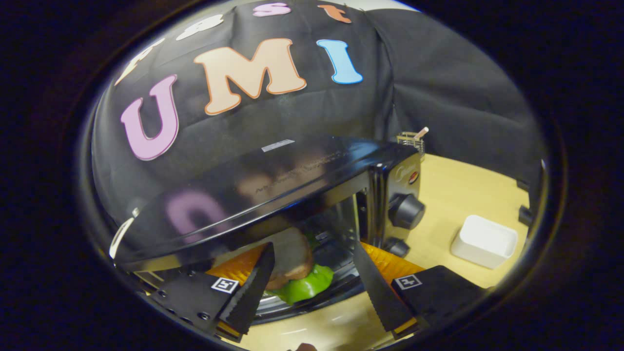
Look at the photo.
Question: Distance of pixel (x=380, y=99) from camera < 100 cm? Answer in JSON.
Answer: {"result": true}

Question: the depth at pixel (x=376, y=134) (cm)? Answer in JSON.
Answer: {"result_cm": 69.5}

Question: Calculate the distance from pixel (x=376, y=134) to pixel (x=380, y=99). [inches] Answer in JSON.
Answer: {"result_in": 8.3}

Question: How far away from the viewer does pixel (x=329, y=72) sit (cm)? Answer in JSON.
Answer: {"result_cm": 48.1}

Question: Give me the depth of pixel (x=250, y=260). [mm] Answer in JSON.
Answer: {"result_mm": 99}

